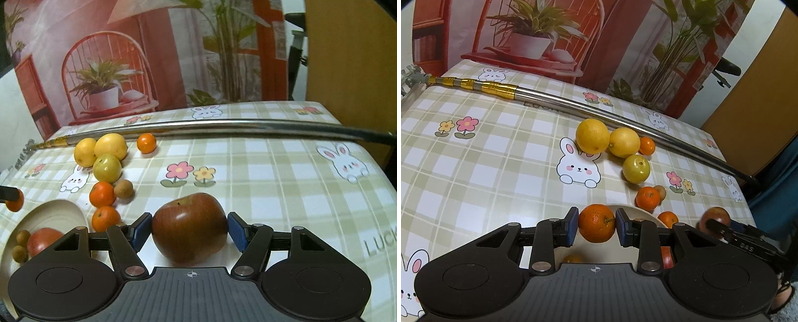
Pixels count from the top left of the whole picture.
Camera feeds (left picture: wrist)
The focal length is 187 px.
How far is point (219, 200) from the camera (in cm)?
22.3
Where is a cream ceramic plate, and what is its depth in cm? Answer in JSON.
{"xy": [59, 210], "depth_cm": 23.5}
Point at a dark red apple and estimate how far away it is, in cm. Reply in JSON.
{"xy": [190, 227], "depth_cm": 11.4}
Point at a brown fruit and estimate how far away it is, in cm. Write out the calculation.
Pixel: (123, 188)
Endpoints: (124, 179), (124, 200)
Size in pixels = 200 - 179 = 21 px
True size ≈ 2.9 cm
Distance = focal length · true size / size in pixels = 187 · 2.9 / 21 = 25.8 cm
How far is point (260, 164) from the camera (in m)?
0.258
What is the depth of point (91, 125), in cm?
53.3
